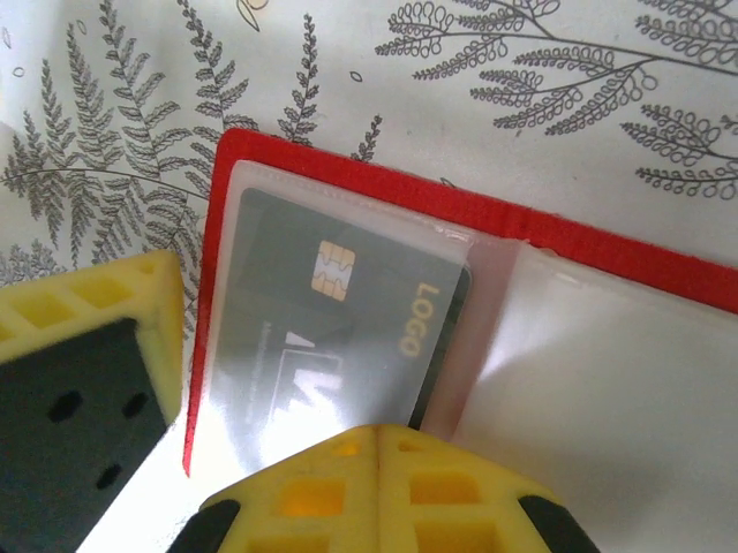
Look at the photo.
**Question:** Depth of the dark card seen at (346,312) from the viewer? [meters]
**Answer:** 0.095 meters

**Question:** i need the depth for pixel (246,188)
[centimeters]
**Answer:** 10.3 centimeters

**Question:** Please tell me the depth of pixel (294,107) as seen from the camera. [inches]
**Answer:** 4.0 inches

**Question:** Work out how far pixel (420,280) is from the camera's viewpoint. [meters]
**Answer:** 0.087 meters

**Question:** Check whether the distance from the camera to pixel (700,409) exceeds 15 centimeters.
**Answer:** no

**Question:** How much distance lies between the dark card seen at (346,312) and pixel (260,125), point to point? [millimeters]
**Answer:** 51 millimeters

